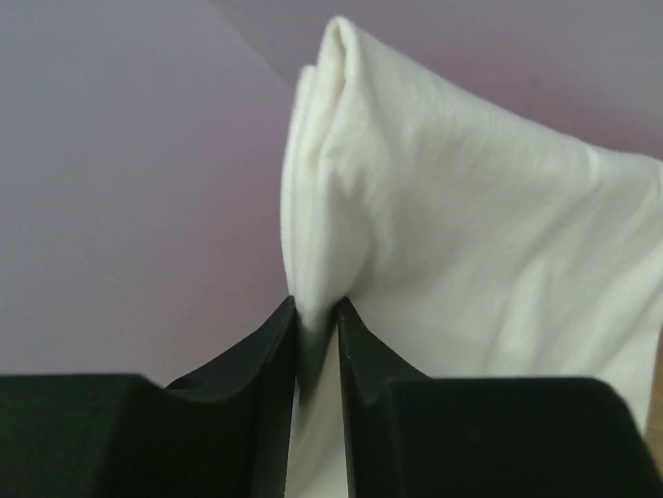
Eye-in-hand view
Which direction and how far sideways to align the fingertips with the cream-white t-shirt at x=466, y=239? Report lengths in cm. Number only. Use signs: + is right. +7.6
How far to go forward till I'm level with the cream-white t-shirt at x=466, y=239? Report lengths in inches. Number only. 2.4
